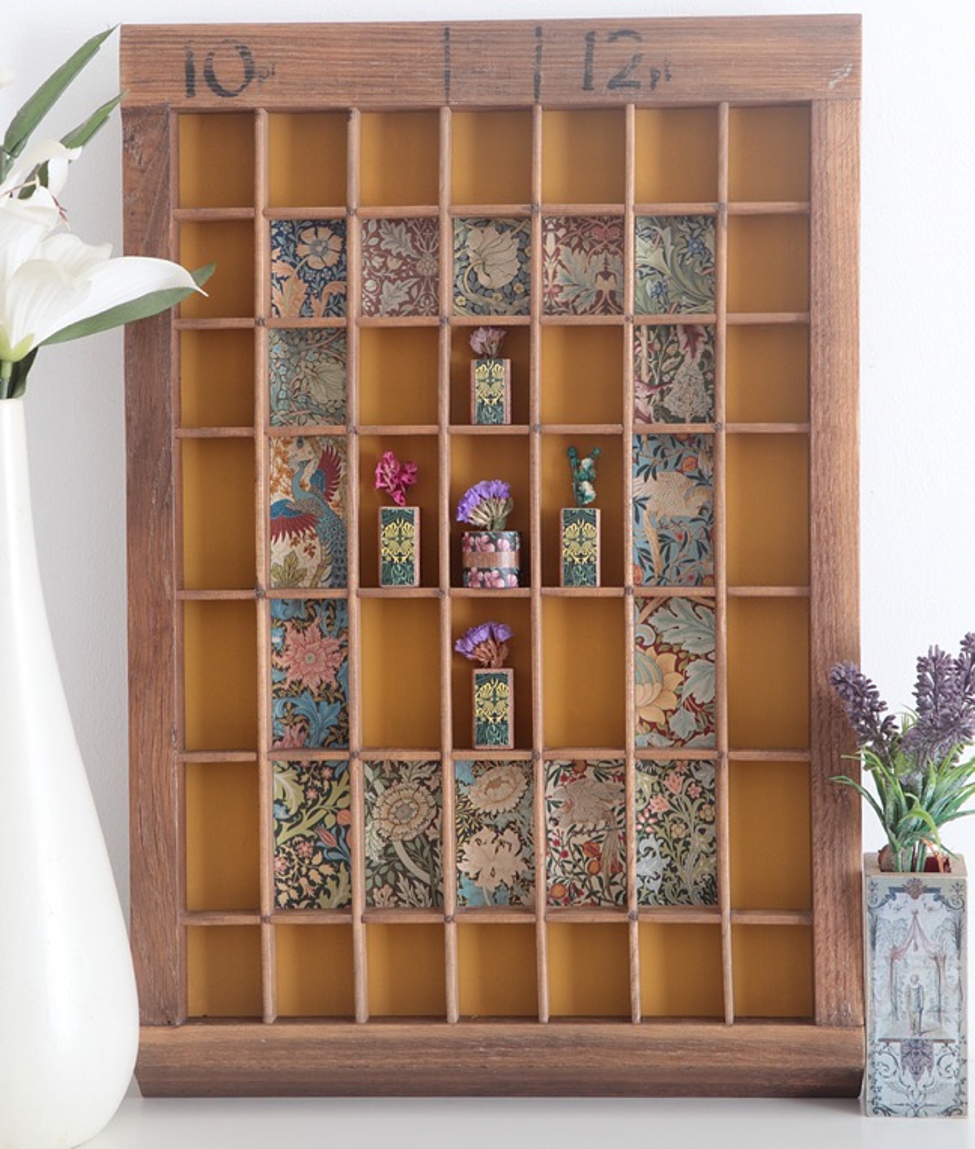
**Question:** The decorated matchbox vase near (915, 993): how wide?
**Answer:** ~2 inches

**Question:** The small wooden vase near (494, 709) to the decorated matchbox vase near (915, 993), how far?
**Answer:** ~10 inches

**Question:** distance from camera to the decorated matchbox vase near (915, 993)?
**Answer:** ~34 inches

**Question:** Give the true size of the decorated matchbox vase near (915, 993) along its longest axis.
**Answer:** ~4 inches

